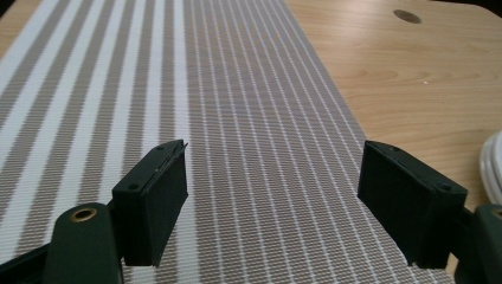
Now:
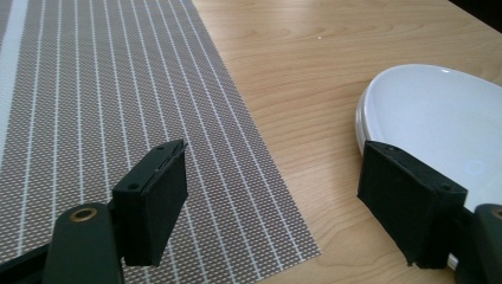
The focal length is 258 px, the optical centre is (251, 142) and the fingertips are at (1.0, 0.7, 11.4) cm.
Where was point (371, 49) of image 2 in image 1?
[478, 97]
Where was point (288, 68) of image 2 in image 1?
[400, 110]
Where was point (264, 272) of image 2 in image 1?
out of view
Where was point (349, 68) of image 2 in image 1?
[459, 115]
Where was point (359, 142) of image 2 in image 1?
[488, 189]
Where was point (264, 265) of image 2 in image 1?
out of view
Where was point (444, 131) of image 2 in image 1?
out of view
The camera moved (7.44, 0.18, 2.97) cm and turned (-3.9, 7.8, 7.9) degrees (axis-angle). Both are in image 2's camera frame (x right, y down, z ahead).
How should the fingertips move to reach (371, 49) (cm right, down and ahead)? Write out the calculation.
Same point in image 1: (478, 97)
Lens distortion: small
With the camera's turn undone = (478, 97) rotated by (3.9, -7.8, -7.9) degrees = (417, 58)
Parallax in x = 417 - 371 = 46 px
Pixels from centre = 417 - 251 = 166 px
Depth = (focal length * move right - pixels from centre * move ahead) / parallax = (258 * 7.44 - 166 * 2.97) / 46 = (1919.52 - 493.02) / 46 = 1426.5 / 46 = 31.0 cm
Right of the camera ~ 14.6 cm
Down from the camera ~ -11.3 cm
Offset = (right, down, depth) - fingertips = (14.6, -11.3, 31.0) - (1.0, 0.7, 11.4) = (13.6, -12.0, 19.6) cm
Is that point where the fingertips would close? no
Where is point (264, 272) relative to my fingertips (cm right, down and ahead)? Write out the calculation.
Same point in image 1: out of view, so can't triangulate
Depth by eye ~ 13.2 cm
Right of the camera = (x - centre x) * depth / focal length = (264 - 251) * 13.2 / 258 = 0.7 cm
Down from the camera = (y - centre y) * depth / focal length = (272 - 142) * 13.2 / 258 = 6.7 cm
Offset = (right, down, depth) - fingertips = (0.7, 6.7, 13.2) - (1.0, 0.7, 11.4) = (-0.3, 6.0, 1.8) cm
Is that point where the fingertips would close? no
